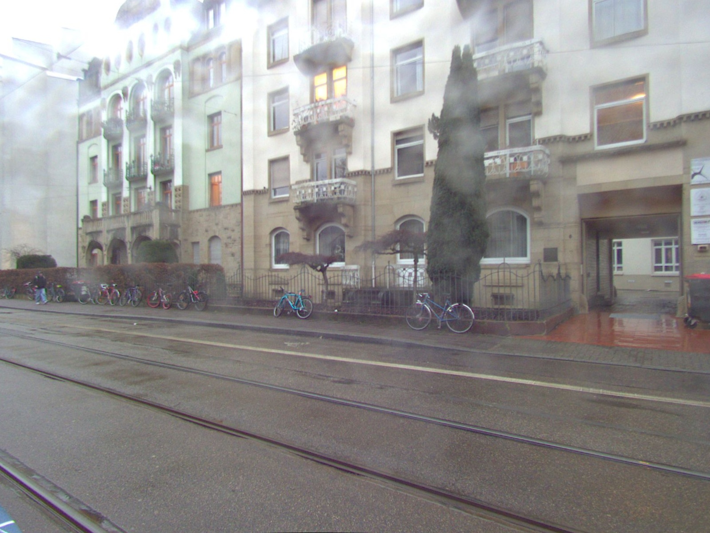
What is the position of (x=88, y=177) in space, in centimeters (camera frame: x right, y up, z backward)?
(-2153, 703, -3412)

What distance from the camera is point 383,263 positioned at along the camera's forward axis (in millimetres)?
19397

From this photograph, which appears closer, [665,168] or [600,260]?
[665,168]

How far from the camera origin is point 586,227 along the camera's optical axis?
52.7ft

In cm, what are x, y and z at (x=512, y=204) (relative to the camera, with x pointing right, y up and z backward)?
(559, 215, -1631)

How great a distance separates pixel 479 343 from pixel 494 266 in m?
6.93

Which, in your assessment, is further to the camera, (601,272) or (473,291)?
(601,272)

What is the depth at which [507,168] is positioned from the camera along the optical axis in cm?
1529

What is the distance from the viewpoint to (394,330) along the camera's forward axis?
11546 millimetres

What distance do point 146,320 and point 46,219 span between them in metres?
39.8

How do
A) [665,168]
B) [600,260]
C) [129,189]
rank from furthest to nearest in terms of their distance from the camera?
[129,189] → [600,260] → [665,168]

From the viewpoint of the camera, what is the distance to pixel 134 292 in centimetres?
1943

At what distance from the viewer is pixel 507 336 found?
10598 millimetres

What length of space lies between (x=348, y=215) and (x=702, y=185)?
38.8 ft

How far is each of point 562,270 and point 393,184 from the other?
24.4ft

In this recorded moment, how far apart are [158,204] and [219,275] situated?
315 inches

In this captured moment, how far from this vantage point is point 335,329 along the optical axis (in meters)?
11.7

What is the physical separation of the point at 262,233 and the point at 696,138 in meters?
17.8

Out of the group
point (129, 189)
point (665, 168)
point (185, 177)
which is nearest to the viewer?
point (665, 168)

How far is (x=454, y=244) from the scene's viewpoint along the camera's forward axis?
462 inches

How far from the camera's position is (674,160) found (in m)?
13.8

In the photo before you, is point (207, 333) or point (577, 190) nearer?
point (207, 333)

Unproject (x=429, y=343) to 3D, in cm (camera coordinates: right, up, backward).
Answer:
(163, -165, -1000)
